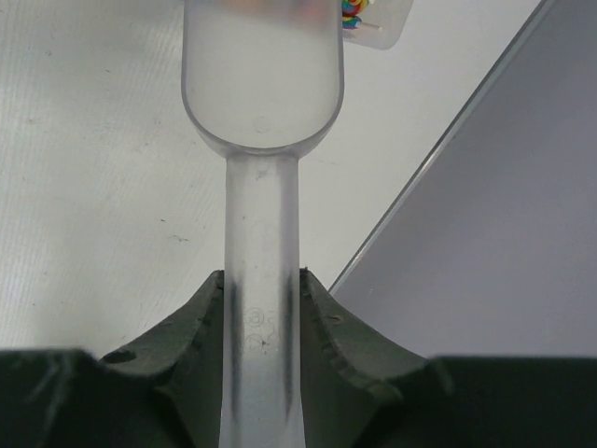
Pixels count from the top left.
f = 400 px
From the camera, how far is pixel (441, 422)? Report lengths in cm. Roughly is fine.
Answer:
3 cm.
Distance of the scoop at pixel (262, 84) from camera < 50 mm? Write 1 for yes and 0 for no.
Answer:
0
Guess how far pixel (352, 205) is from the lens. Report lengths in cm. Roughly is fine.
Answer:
40 cm.
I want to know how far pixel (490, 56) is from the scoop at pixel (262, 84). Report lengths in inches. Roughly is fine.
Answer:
13 in.
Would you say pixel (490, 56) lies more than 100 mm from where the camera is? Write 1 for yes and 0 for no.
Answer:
1
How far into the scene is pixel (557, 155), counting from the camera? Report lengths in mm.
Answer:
376 mm.
